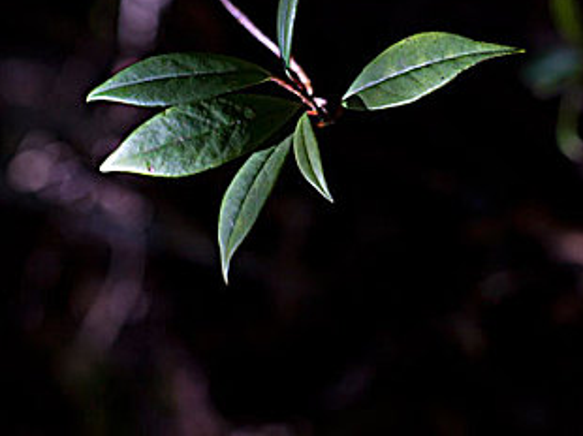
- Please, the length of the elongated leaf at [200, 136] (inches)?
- approx. 2.5 inches
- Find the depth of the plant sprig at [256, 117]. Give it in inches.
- approx. 13.3 inches
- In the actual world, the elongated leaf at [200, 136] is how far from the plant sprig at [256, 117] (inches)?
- approx. 0.8 inches
